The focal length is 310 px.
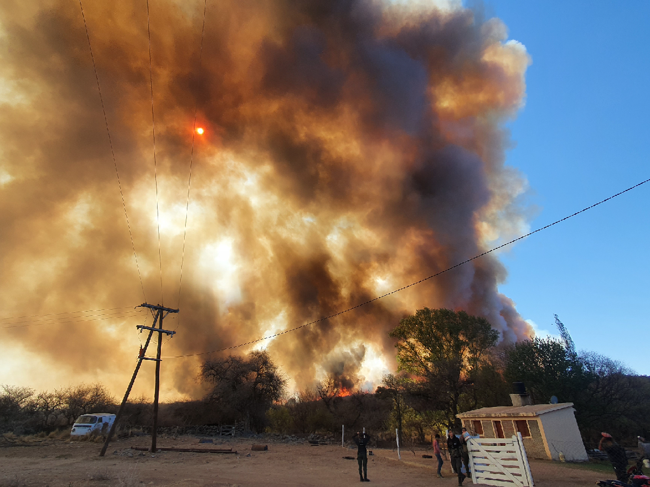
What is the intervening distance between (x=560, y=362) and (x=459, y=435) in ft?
80.6

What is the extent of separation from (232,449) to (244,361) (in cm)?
2494

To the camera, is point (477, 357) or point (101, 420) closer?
point (101, 420)

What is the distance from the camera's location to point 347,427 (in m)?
45.9

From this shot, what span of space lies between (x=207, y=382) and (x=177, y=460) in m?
33.0

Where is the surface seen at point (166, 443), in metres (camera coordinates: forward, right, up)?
(28.16, -14.27, -18.08)

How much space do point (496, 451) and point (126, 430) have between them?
3835cm

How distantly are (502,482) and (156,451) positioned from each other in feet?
70.3

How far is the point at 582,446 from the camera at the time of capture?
765 inches

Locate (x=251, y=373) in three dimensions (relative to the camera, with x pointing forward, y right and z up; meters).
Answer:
(47.94, -11.27, -20.01)

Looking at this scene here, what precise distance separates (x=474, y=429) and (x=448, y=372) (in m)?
9.29

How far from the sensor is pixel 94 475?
1106cm

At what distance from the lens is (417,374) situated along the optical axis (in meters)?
37.2

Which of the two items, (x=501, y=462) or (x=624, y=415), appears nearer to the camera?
(x=501, y=462)

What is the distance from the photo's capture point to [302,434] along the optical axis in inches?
1619

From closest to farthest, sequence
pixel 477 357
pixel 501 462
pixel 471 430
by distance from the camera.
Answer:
pixel 501 462 < pixel 471 430 < pixel 477 357

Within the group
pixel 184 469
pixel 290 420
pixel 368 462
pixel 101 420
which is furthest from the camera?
pixel 290 420

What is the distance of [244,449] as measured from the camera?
2522cm

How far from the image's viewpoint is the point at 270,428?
4575 cm

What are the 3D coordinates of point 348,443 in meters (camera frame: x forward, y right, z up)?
(32.97, 2.45, -21.08)

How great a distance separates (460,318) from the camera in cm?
3822

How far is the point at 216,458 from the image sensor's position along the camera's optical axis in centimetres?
1900

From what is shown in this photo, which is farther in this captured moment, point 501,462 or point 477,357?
point 477,357
